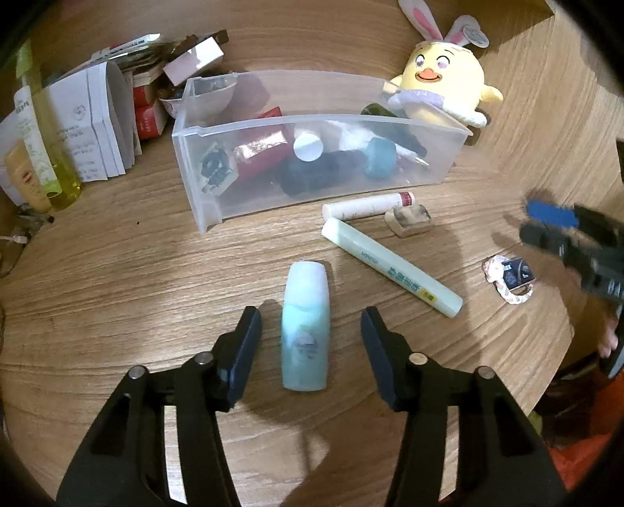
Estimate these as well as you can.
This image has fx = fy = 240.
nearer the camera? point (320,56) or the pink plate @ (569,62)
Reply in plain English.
I don't see a pink plate.

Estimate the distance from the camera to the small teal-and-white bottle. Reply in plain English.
The small teal-and-white bottle sits about 111 millimetres away.

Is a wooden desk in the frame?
yes

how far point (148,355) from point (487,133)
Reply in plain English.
Just about 547 millimetres.

